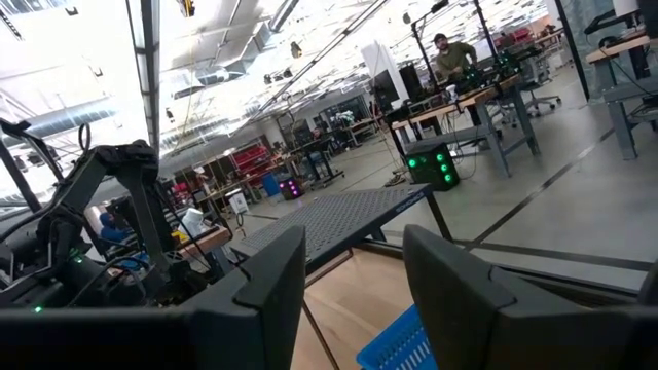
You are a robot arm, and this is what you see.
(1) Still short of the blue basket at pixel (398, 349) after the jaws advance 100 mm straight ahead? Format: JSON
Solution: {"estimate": true}
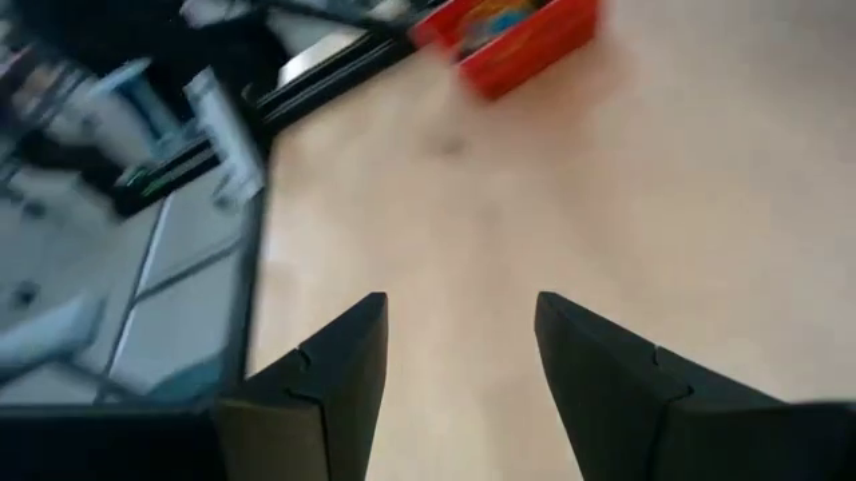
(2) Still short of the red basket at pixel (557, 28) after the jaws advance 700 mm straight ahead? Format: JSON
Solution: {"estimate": false}
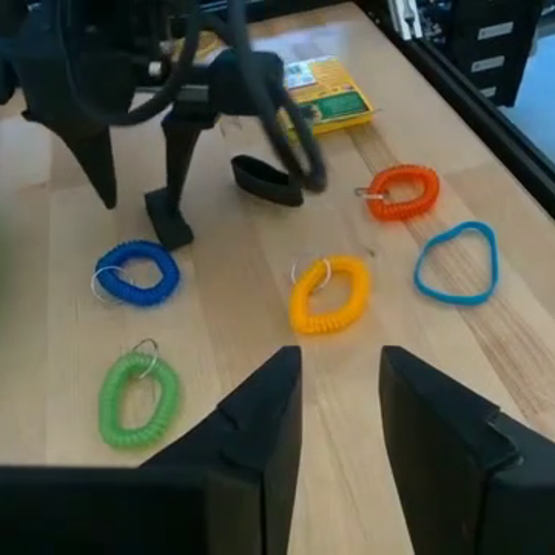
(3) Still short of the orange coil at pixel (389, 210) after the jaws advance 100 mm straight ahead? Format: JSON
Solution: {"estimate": true}
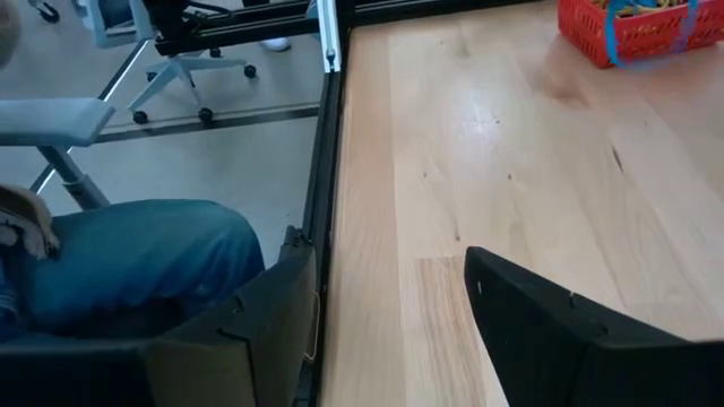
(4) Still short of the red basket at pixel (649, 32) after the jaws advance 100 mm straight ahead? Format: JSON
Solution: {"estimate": true}
